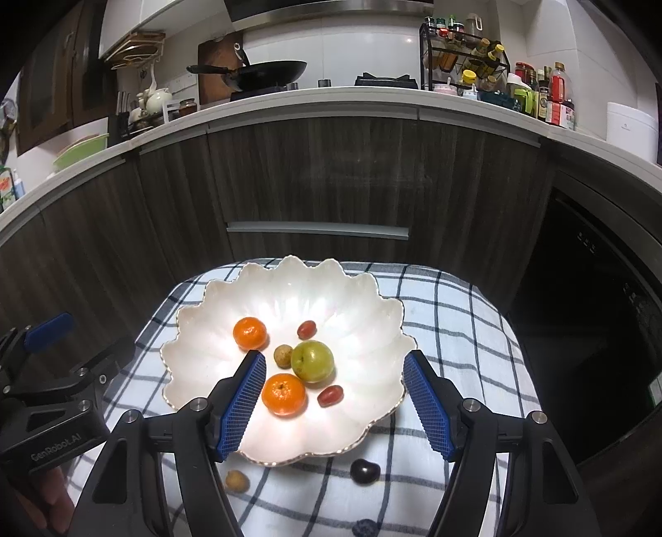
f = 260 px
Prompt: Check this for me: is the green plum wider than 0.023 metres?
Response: yes

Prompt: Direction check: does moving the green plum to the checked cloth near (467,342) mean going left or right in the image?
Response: right

